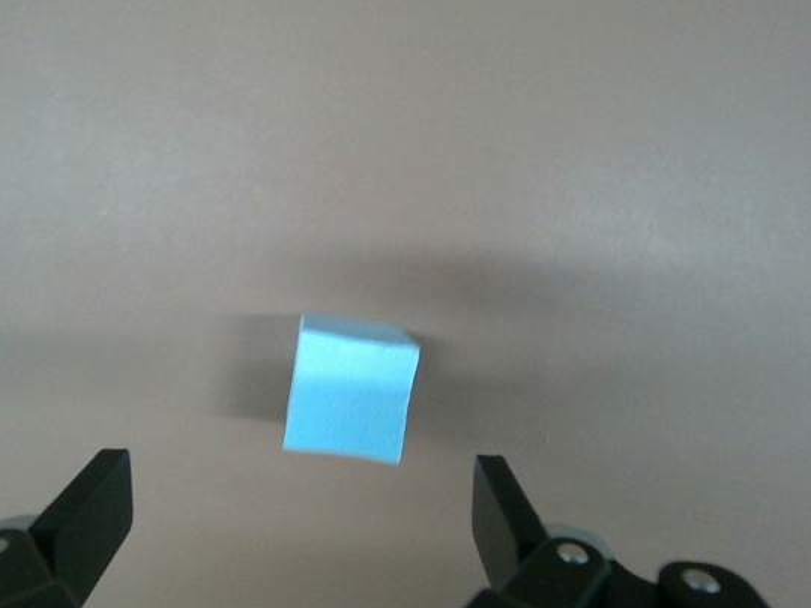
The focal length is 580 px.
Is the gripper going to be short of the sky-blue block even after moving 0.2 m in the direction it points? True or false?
false
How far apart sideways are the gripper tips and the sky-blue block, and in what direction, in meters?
right 0.016 m
